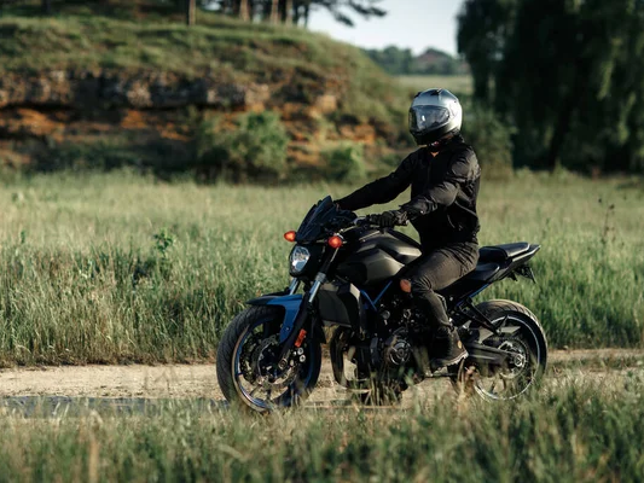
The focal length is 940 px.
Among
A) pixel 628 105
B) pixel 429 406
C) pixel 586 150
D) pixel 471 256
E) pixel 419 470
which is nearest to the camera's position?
pixel 419 470

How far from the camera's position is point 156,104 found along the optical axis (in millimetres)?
34122

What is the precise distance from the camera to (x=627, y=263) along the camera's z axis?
11725 millimetres

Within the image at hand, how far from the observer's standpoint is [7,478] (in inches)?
173

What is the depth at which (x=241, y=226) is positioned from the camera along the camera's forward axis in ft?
48.4

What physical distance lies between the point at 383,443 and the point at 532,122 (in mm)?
35449

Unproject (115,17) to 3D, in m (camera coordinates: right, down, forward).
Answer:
(-9.06, -9.82, 41.35)

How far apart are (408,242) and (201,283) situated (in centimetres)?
347

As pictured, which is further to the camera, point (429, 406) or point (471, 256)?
point (471, 256)

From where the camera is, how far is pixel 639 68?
34.3 m

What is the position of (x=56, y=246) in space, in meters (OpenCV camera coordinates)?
(-3.18, 0.06, 11.28)

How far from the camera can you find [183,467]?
467 centimetres

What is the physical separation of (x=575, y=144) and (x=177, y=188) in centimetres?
2188

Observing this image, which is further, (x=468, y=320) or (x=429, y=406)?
(x=468, y=320)

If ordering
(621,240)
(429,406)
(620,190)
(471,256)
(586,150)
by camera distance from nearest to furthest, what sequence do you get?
(429,406)
(471,256)
(621,240)
(620,190)
(586,150)

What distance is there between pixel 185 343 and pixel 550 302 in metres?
3.93

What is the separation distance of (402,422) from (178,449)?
3.97ft

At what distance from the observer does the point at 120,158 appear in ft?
102

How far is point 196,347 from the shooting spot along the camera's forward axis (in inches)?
341

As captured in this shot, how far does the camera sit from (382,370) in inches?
255

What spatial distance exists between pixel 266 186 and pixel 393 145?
8544 millimetres

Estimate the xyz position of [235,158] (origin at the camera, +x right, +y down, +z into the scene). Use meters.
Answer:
(-2.72, -2.59, 29.50)

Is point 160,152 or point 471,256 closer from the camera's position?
point 471,256
